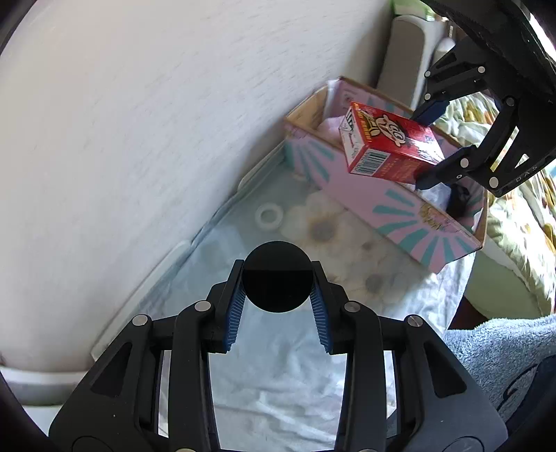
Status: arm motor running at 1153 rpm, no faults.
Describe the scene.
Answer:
A black robotic gripper holds a small red box at the edge of an open pink box with light blue stripes. Below is a pale surface with a faint floral print and a small white ring, beside a large white area. Another black gripper and a round black object are in the foreground.
What distance is the open pink cardboard box at (399, 205) from the camera at? [inches]
Answer:
9.7 in
Pick the nearer of the point at (276, 276) and the floral tablecloth at (278, 365).
Answer:
The point at (276, 276)
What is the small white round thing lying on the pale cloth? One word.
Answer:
Ring
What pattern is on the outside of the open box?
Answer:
Light blue rays on pink
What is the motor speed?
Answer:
1153 rpm
